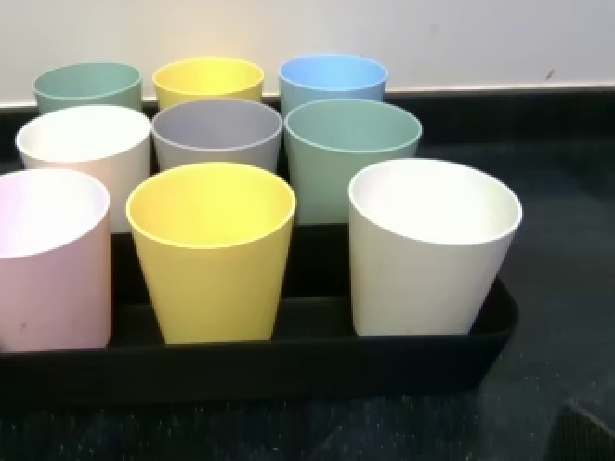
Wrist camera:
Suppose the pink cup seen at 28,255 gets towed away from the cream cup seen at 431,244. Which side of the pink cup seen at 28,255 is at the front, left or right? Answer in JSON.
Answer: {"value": "left"}
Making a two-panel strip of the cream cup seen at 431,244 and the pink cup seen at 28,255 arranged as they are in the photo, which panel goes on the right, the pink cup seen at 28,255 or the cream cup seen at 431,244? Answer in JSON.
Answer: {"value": "the cream cup"}
